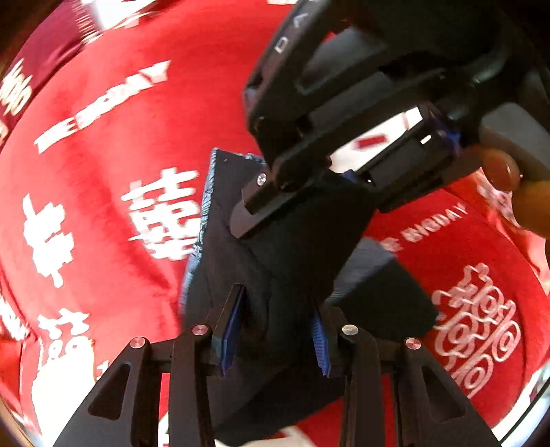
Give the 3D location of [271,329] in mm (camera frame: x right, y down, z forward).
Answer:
(-4, 58, 122)

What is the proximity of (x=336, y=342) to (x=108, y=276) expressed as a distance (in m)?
0.451

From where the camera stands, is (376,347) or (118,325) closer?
(376,347)

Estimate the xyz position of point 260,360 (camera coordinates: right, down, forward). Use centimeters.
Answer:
(-1.2, 8.0, 11.8)

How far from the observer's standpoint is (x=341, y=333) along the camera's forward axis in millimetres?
81

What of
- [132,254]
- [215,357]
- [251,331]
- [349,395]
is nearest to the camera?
[349,395]

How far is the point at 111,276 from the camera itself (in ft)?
1.087

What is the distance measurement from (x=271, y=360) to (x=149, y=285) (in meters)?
0.361

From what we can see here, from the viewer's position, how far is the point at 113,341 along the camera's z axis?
36.1cm

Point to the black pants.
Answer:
(285, 248)

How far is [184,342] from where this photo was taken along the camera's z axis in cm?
7.3

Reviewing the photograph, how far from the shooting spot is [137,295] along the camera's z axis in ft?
1.203

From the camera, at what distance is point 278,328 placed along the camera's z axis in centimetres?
12.1

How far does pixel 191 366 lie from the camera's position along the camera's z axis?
60 millimetres

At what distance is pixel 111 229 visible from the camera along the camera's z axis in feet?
1.011

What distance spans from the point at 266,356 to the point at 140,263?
347mm

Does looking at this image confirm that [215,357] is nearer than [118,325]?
Yes

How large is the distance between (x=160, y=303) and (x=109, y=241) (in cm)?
17.0
